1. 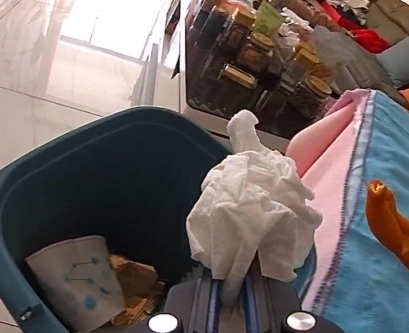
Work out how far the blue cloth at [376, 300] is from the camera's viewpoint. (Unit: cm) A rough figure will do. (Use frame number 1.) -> ~15 centimetres.
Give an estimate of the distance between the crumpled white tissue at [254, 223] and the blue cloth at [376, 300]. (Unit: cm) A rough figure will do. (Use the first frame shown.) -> ~10 centimetres.
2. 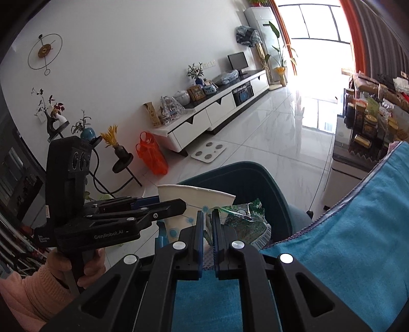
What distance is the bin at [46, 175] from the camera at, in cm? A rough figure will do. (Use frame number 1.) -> ~20 centimetres.
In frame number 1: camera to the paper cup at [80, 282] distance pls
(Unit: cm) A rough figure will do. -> ~24 centimetres.
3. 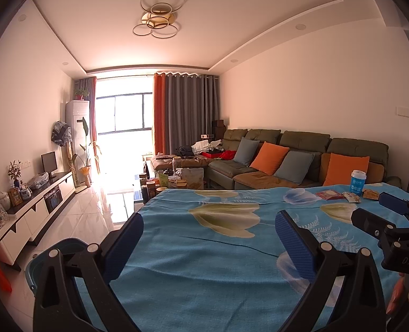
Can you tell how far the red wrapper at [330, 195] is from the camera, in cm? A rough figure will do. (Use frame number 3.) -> ~37 centimetres.
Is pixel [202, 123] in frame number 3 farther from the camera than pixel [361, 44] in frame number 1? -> Yes.
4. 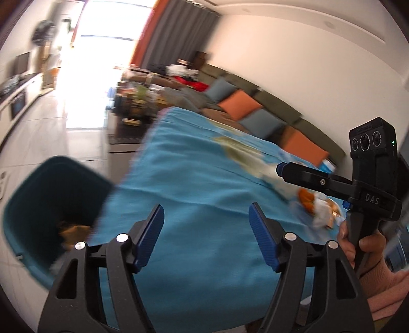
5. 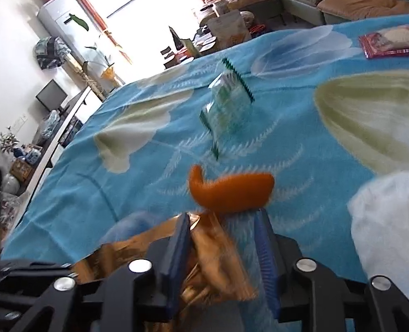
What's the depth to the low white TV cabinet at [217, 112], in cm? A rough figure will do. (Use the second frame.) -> ~161 centimetres.
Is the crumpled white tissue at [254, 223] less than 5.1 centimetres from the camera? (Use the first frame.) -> No.
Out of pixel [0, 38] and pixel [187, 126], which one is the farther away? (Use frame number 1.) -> Pixel [0, 38].
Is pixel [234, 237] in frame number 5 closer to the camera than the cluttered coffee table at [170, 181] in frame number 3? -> Yes.
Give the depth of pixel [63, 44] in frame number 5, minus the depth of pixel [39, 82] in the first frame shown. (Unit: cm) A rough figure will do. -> 130 centimetres.
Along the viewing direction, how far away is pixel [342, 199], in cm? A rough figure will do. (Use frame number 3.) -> ~34 centimetres.
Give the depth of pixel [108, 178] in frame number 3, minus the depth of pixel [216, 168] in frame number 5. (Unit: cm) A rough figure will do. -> 277 centimetres.
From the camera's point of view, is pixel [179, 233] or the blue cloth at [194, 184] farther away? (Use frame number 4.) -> The blue cloth at [194, 184].
